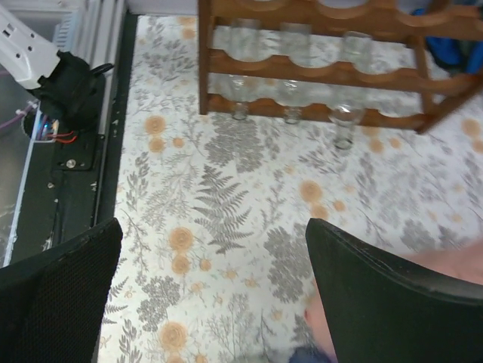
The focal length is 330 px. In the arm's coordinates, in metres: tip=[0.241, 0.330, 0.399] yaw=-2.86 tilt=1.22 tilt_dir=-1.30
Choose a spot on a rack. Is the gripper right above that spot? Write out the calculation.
Rack: at (452, 22)
Spot straight below the gripper: (206, 281)
Error right in the picture ≈ 0.288 m
Error up in the picture ≈ 0.280 m
Picture right, in the arm's axes = (cos(yaw), sin(yaw)) = (cos(-2.86), sin(-2.86)) = (-0.961, -0.278)
Picture up, in the arm's axes = (-sin(yaw), cos(yaw)) = (0.278, -0.961)
Move = error right × picture right + error up × picture up = 0.288 × (-0.961, -0.278) + 0.280 × (0.278, -0.961) = (-0.199, -0.349) m
Goal = tip + move = (0.241, 0.330) + (-0.199, -0.349) = (0.042, -0.019) m
Length of the move = √((-0.199)² + (-0.349)²) = 0.402 m
Lined up (within 0.02 m)? 0.402 ≥ 0.02, so no
